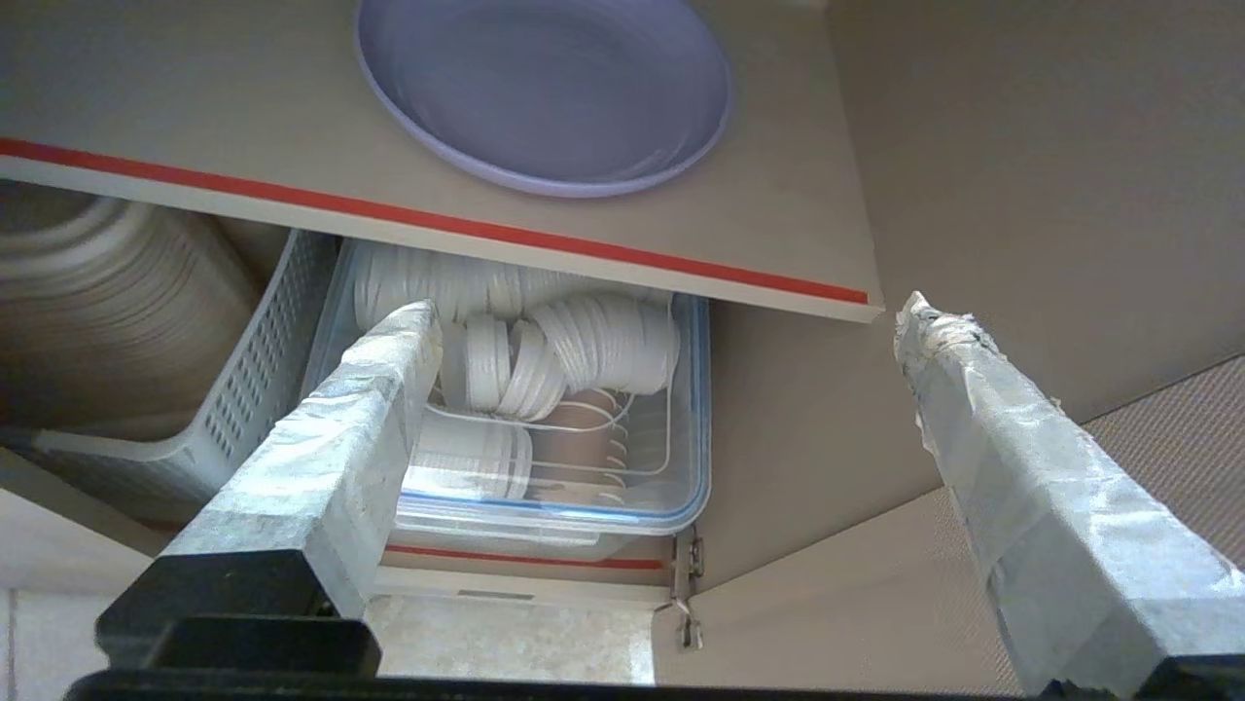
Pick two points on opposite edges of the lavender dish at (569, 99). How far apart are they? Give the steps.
Physical span ≈ 18.8 cm
Opposite edges: (380, 99), (732, 99)
Span in the image = 732 - 380 = 352 px
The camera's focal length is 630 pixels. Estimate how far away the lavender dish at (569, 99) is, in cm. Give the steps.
Depth = focal length · physical span / span in the image = 630 · 18.8 / 352 = 33.6 cm
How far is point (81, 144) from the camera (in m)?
0.273
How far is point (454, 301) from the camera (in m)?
0.531
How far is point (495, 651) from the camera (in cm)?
66.5
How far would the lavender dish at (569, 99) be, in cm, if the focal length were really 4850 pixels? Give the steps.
Depth = focal length · physical span / span in the image = 4850 · 18.8 / 352 = 259.0 cm
